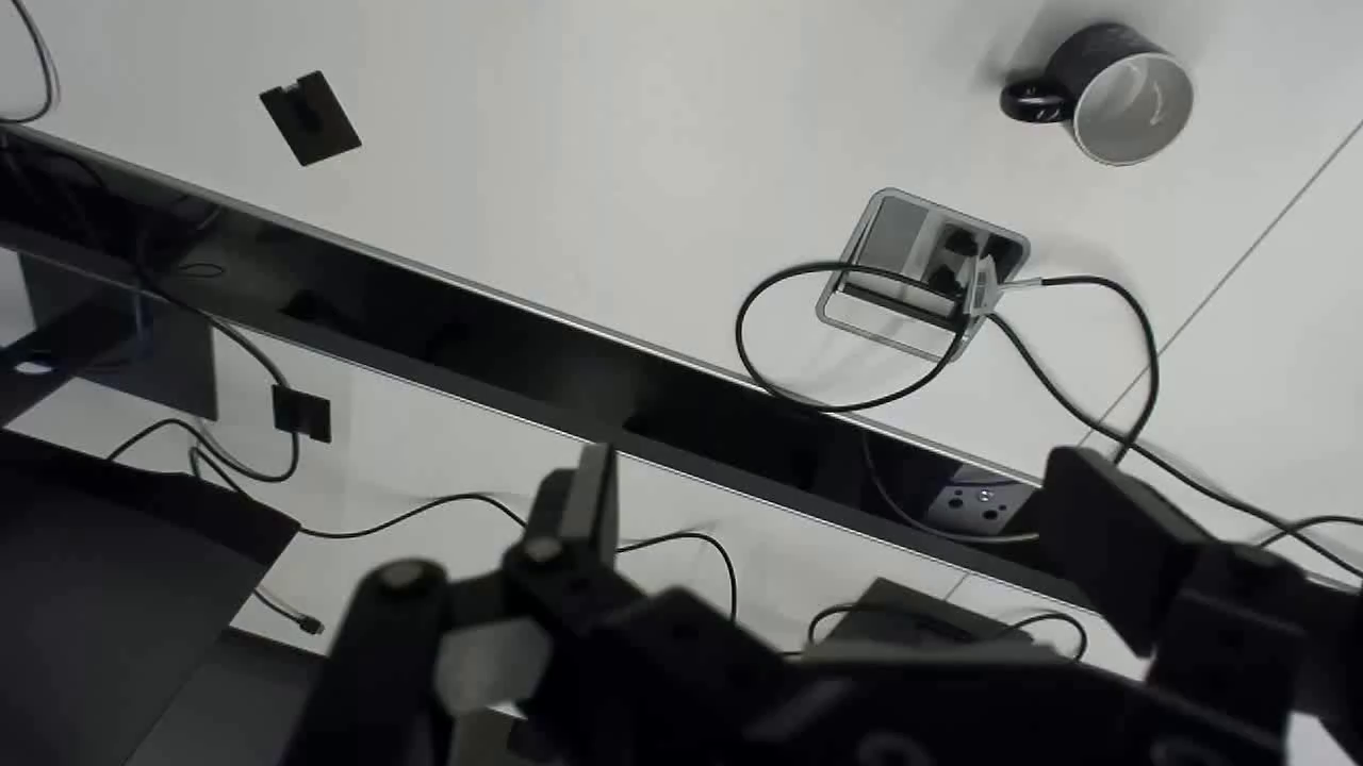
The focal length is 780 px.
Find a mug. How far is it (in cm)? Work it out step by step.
Position in the image: (1114, 95)
Edges: (1048, 61), (1182, 130)
Size in the image = √((1182 − 1048)² + (130 − 61)²) = 151 px
Physical size ≈ 11.9 cm
Distance from the camera = focal length × physical size / size in the image = 780 × 11.9 / 151 = 61.5 cm
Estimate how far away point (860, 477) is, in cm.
94.3
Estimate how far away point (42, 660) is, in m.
0.667
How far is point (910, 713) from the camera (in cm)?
8.6
